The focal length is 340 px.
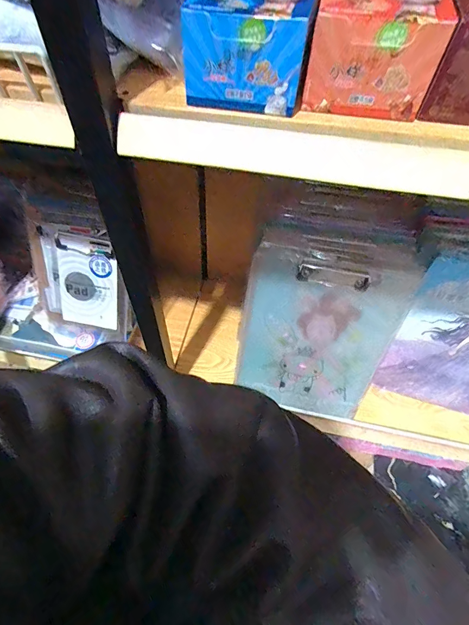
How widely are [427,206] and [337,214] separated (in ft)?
0.400

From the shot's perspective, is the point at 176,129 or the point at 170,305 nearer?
the point at 176,129

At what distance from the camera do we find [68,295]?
577 mm

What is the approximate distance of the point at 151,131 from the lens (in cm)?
26.6

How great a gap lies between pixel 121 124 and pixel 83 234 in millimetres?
302

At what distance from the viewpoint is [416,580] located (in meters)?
0.185

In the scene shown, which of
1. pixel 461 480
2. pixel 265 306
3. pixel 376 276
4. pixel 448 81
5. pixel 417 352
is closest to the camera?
pixel 448 81

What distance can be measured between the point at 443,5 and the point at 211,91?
0.147m

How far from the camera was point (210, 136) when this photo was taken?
26.1cm

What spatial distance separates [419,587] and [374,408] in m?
0.489

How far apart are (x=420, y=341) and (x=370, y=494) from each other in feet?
1.388

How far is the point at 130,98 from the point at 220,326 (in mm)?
517

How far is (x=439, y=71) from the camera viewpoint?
0.766 feet

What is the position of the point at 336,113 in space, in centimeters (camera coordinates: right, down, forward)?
(7.2, -14.3, 25.8)

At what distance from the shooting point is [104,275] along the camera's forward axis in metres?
0.555

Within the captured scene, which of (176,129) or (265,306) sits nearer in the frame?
(176,129)

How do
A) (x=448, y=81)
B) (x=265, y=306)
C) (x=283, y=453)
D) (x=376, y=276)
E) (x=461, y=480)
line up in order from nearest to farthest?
(x=283, y=453), (x=448, y=81), (x=376, y=276), (x=265, y=306), (x=461, y=480)

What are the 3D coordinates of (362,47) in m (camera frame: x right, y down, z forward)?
(0.078, -0.164, 0.225)

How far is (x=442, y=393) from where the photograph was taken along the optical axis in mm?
630

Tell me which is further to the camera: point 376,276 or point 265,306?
point 265,306

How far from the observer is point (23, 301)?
64.9cm

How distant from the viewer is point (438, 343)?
0.559 metres

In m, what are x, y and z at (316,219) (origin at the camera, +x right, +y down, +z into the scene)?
(0.121, -0.138, 0.529)
